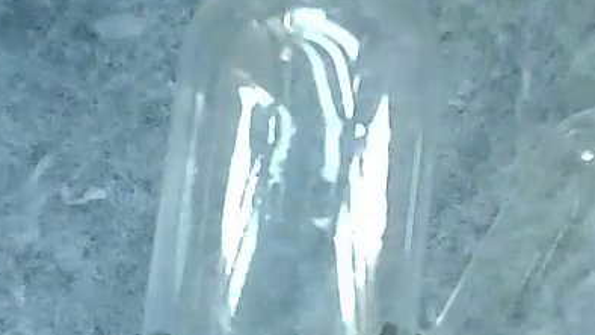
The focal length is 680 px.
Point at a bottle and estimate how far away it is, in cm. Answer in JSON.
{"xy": [281, 323], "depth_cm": 17.7}
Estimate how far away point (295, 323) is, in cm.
17.7
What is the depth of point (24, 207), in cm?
20.3
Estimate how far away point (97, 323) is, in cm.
21.0
